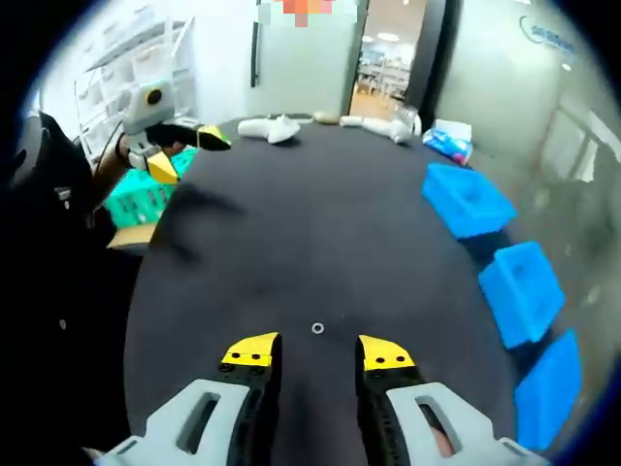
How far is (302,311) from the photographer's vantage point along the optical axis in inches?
6.75

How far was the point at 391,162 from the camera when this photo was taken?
1.209 feet

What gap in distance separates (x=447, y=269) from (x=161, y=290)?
32.4 centimetres

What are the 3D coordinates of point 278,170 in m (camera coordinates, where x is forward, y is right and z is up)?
(0.308, -0.065, 0.109)

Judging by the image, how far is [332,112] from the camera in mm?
1431

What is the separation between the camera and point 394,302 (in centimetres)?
18.4

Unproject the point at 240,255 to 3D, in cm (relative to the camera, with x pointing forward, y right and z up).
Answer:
(20.1, -8.3, -1.7)

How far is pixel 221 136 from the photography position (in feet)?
0.72

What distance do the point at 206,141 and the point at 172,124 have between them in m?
0.06

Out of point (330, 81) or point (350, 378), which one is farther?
point (330, 81)

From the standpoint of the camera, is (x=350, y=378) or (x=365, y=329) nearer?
(x=350, y=378)

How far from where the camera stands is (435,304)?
0.18 meters

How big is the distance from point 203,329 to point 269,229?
12.9 cm

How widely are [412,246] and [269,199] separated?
191 millimetres

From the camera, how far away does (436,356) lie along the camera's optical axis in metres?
0.15

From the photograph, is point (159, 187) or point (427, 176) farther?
point (159, 187)

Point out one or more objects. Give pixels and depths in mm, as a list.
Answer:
- green basket (146, 194): 973 mm
- black table (310, 233): 229 mm
- small metal washer (318, 328): 163 mm

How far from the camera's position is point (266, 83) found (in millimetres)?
1199
